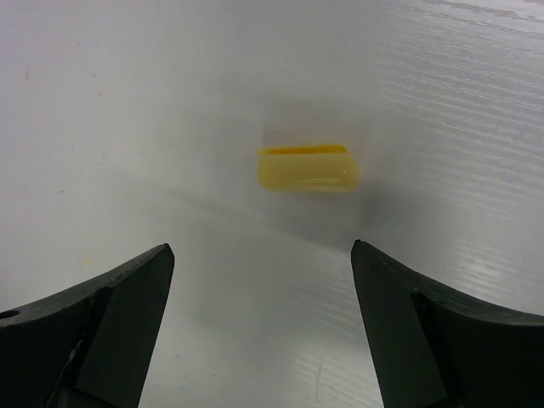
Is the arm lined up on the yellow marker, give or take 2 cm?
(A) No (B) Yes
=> (A) No
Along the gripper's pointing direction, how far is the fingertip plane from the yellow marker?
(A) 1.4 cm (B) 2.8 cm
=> (B) 2.8 cm
